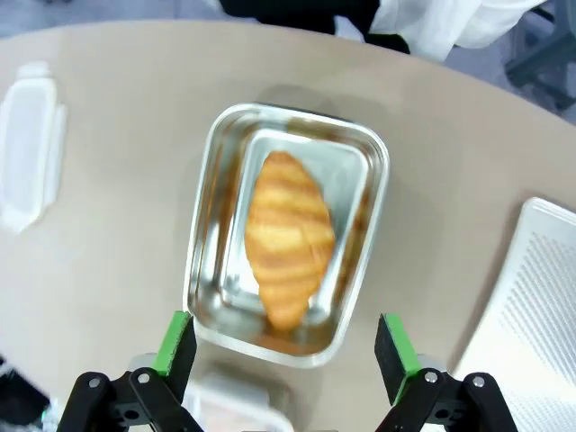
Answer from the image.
If the robot picked up the golden croissant, it would carry it to the perforated metal tray at column 541, row 287 by moving it to the right in the frame.
direction to move the steel tin at column 202, row 206 to reach the perforated metal tray at column 541, row 287, left or right: right
the on-screen vertical direction for getting the steel tin at column 202, row 206 to the perforated metal tray at column 541, row 287 is down
